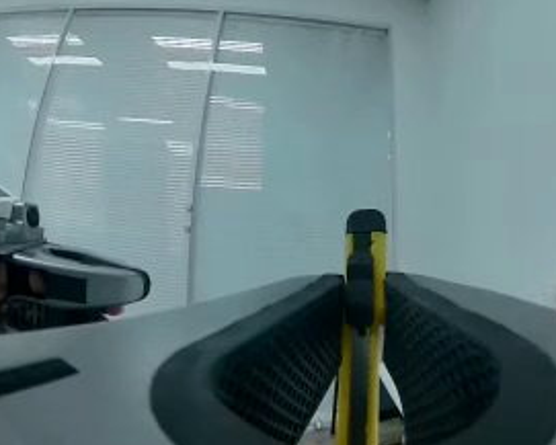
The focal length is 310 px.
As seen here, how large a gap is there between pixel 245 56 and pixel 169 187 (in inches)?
35.32

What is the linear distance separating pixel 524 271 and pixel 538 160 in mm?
419

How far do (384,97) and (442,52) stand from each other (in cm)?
46.8

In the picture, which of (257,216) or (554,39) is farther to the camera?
(257,216)

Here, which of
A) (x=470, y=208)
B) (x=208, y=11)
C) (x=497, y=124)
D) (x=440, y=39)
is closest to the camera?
(x=497, y=124)

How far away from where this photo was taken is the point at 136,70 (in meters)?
1.799

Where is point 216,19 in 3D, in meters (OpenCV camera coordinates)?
(-0.468, -1.250, 1.753)

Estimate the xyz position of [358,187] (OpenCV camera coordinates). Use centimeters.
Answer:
(44.7, -18.7, 173.1)

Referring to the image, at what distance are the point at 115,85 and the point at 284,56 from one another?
1.080 m

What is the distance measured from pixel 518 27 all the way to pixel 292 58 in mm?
1313

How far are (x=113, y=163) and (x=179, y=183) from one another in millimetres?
439

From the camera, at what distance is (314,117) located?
5.700 feet

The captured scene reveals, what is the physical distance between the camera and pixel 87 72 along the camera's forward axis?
1829mm

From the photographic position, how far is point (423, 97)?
1.666 m

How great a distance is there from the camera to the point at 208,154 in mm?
1789

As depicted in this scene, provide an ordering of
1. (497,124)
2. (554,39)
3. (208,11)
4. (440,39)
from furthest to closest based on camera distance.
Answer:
1. (208,11)
2. (440,39)
3. (497,124)
4. (554,39)

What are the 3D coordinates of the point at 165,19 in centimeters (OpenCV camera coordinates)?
(-81.9, -124.5, 177.5)

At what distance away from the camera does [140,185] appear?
5.993 ft

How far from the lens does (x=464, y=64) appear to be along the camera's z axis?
4.087ft

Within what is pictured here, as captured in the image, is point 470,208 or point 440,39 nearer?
point 470,208

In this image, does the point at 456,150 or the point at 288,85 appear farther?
the point at 288,85

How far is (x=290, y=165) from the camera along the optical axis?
5.762 feet

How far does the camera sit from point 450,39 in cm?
137.0
